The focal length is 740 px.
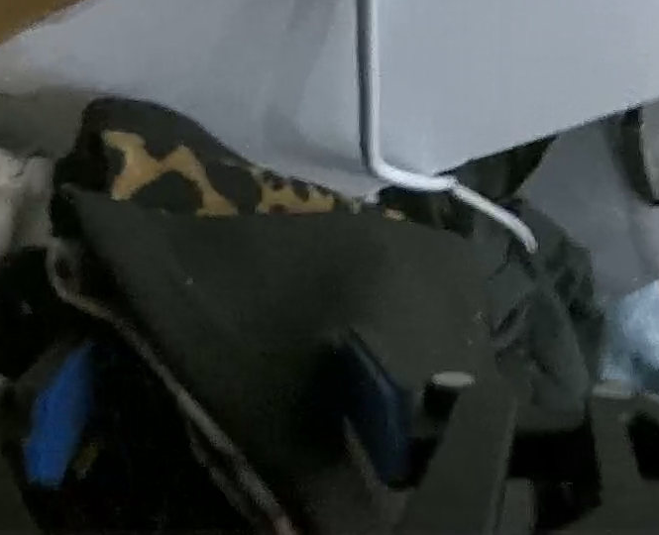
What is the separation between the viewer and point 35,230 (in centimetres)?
21.0

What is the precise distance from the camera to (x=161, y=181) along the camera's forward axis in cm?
19.0

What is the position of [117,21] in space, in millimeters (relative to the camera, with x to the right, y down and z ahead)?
(-63, -74, 205)

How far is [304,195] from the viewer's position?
0.23 meters

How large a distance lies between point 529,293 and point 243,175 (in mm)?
279

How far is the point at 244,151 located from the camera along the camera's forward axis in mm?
276

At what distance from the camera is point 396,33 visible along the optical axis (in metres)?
0.24

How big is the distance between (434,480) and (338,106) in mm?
207

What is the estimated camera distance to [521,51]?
0.26 meters

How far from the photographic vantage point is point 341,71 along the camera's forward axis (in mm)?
247

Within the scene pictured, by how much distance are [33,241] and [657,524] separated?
0.620ft

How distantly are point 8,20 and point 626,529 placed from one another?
0.18 meters

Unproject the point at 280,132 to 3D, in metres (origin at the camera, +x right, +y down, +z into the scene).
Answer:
(-0.018, -0.050, 0.270)

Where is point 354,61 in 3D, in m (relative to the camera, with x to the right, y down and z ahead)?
(0.009, -0.070, 0.244)

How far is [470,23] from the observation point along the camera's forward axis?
0.24 m

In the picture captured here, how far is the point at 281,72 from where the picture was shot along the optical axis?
0.24 meters
